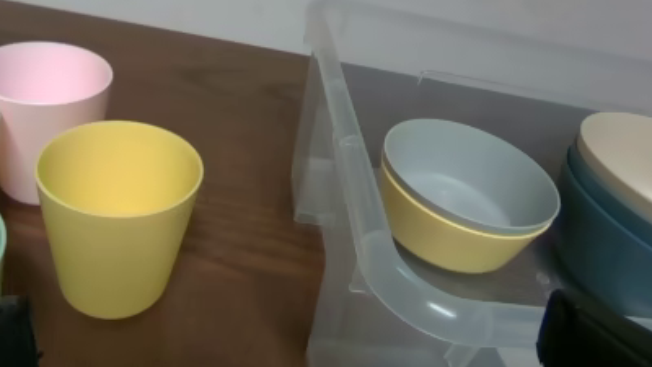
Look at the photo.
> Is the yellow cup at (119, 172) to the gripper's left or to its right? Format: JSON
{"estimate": "left"}
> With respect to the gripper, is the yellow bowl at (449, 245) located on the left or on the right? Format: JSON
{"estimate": "right"}
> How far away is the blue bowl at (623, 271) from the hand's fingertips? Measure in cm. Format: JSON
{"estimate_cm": 31.1}
